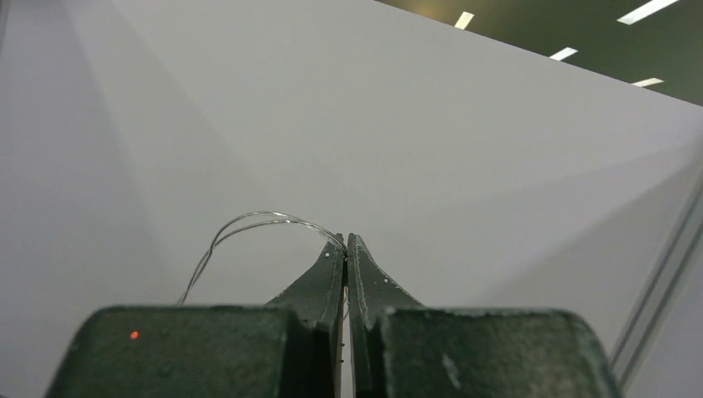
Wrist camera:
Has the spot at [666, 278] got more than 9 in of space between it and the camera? yes
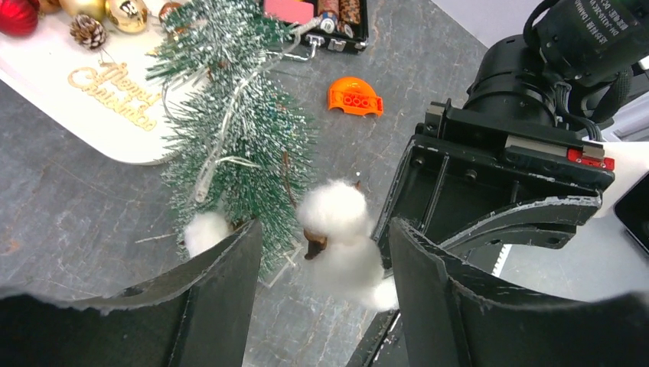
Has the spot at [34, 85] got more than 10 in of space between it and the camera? yes
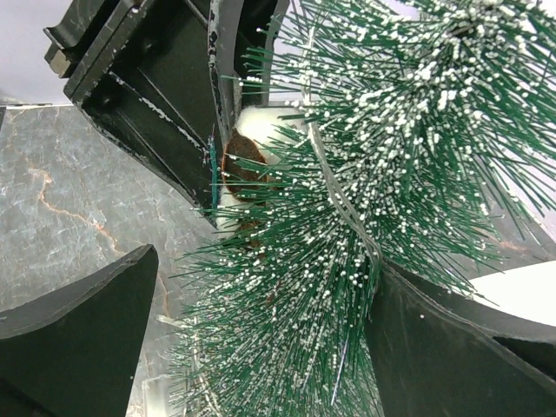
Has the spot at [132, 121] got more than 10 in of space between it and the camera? no
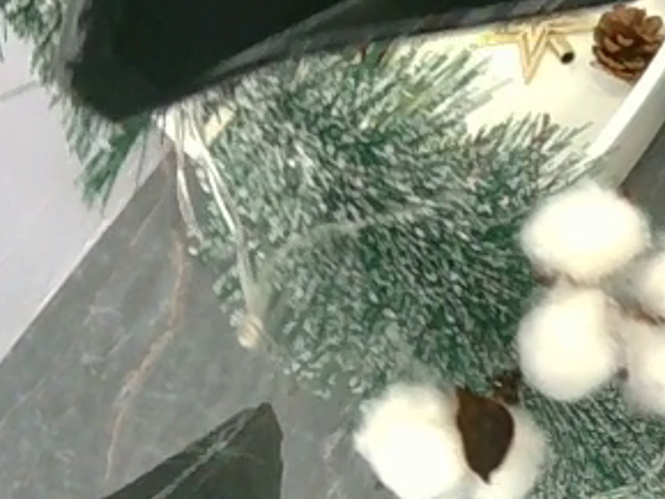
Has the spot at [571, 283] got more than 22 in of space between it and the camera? no
